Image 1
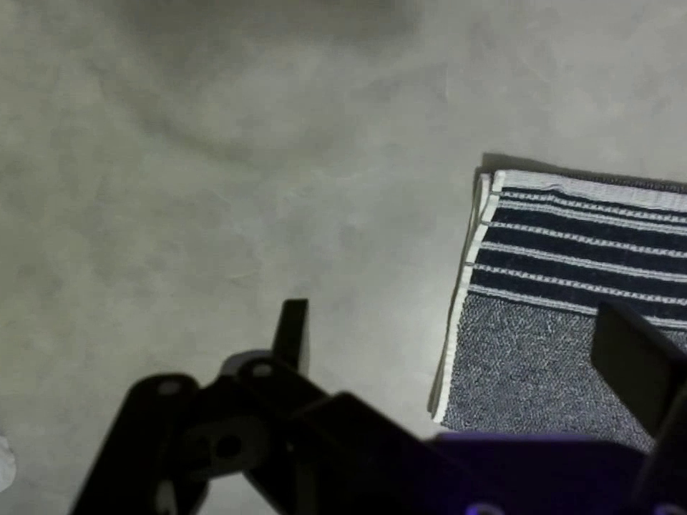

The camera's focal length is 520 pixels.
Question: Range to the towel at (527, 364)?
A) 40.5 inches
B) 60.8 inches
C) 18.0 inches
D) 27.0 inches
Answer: C

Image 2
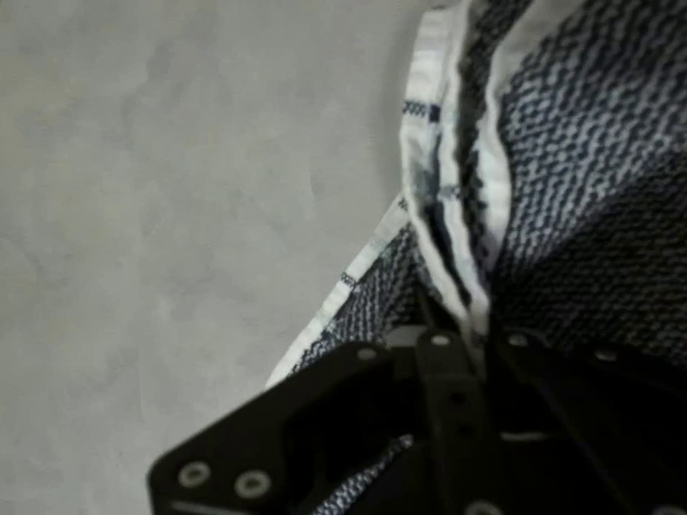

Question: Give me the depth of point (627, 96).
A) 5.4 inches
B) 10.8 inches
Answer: A

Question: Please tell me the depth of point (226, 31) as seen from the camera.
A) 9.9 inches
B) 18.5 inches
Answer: A

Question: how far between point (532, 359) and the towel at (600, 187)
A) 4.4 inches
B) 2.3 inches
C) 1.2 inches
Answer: B

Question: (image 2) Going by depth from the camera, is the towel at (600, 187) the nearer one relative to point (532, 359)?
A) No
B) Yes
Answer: A

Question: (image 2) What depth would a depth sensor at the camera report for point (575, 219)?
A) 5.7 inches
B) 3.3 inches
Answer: A

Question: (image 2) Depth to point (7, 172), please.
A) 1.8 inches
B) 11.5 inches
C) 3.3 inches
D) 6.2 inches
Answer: B

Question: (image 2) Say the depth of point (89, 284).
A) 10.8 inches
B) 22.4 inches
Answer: A

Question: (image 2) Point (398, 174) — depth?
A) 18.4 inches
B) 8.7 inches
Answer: B

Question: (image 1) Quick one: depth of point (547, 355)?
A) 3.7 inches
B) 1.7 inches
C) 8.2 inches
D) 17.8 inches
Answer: D

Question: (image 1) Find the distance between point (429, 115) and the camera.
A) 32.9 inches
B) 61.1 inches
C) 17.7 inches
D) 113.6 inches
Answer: C

